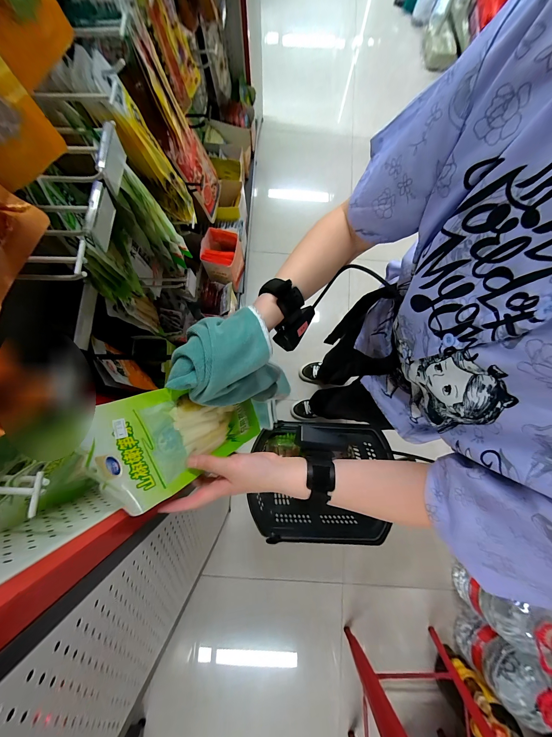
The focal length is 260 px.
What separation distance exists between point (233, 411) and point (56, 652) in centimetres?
26.1

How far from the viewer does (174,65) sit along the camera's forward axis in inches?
22.08

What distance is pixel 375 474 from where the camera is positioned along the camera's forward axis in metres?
0.340

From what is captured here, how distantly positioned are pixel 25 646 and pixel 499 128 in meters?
0.490

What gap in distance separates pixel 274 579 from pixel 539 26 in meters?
1.509

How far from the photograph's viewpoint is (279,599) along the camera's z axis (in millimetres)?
1178

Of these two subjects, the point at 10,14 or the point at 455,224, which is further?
the point at 10,14

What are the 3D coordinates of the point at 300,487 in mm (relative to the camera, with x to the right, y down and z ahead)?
(30, 146, 322)

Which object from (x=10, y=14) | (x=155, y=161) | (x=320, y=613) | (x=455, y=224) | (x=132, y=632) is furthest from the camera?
(x=320, y=613)

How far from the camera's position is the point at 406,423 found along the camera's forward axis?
51.5 cm

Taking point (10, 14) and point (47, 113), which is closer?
point (10, 14)

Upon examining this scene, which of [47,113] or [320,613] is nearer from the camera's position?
[47,113]

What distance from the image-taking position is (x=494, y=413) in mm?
210

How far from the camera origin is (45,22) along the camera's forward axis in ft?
0.855

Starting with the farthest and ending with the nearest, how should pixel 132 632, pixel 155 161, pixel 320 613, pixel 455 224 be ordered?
pixel 320 613
pixel 155 161
pixel 132 632
pixel 455 224

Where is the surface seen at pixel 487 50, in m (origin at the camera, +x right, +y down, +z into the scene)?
(0.139, -0.208, 0.172)

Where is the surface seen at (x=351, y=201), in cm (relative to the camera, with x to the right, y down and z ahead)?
(9.2, -20.3, 31.8)

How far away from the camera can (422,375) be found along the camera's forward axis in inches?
11.15

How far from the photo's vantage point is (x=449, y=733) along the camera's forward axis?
1.059 meters

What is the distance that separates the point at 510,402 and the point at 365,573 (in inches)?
53.58

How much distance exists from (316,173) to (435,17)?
101.4cm

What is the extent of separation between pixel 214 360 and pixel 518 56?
0.303m

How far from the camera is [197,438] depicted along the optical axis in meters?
0.332
